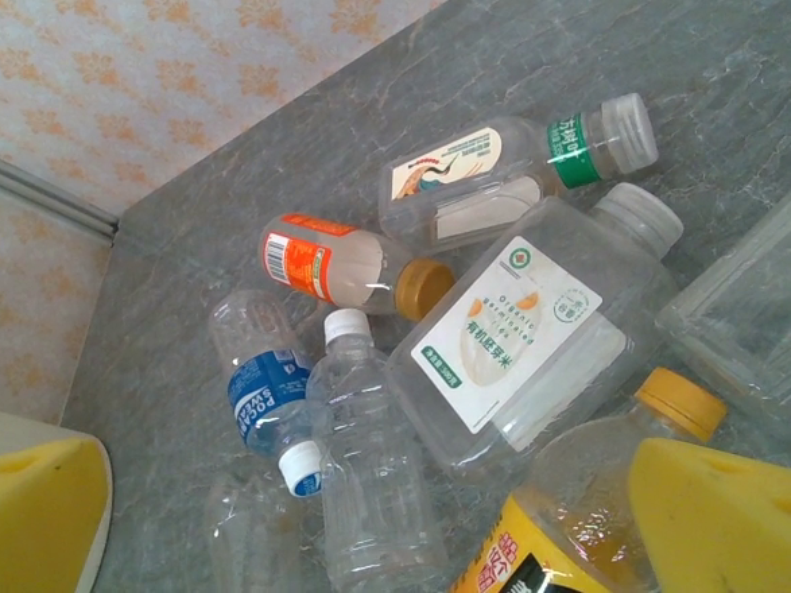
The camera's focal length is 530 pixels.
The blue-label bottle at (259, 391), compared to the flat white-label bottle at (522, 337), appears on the left side in the image.
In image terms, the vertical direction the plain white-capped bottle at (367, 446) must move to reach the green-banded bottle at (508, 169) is up.
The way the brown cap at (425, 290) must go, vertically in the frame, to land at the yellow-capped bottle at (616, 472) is down.
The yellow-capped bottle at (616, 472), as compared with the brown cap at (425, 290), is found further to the right in the image.
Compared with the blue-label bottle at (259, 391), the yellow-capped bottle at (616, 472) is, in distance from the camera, closer.
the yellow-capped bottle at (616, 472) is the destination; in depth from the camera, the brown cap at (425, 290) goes closer
